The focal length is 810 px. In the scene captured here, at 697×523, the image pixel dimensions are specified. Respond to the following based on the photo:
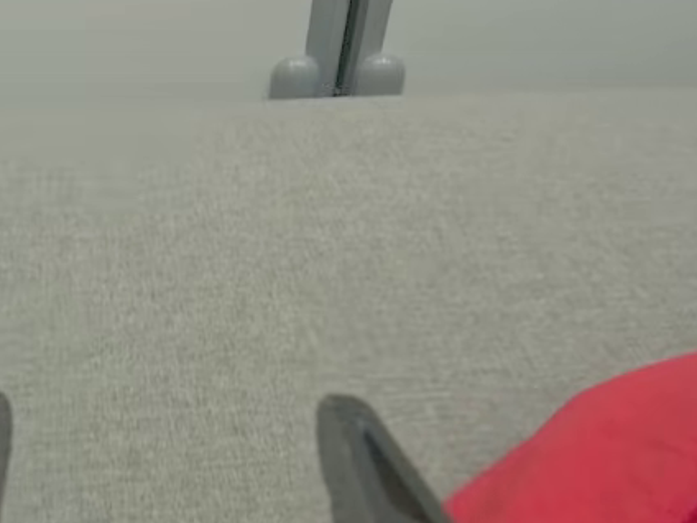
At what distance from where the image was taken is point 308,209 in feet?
0.968

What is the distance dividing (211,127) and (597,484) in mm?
229

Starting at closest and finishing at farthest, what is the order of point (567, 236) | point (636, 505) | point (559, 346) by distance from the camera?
point (636, 505) < point (559, 346) < point (567, 236)

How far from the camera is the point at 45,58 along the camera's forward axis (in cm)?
62.0

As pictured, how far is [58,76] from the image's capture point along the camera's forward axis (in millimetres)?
631

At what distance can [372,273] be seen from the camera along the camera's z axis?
0.268 m

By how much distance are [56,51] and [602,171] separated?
0.446 m

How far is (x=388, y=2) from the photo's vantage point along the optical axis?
66.7 cm

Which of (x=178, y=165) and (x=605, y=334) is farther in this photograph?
(x=178, y=165)

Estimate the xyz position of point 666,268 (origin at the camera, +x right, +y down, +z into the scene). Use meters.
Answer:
(0.102, 0.004, 0.288)

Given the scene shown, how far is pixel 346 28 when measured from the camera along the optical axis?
0.682 metres

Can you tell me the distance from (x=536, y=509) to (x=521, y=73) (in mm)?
613

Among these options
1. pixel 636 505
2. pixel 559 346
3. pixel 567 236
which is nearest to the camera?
pixel 636 505

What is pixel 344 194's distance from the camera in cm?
30.7

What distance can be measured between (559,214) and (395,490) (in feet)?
0.770

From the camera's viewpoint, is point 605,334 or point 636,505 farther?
point 605,334

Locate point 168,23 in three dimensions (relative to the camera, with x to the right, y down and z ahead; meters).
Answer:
(-0.140, -0.183, 0.630)

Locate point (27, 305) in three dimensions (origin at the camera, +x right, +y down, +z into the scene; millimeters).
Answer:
(-99, 13, 236)

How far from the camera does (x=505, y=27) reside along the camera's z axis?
70.3 cm

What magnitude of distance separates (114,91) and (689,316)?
0.508m

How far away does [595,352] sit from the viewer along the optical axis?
0.822ft

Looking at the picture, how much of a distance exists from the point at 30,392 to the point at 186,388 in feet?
0.143
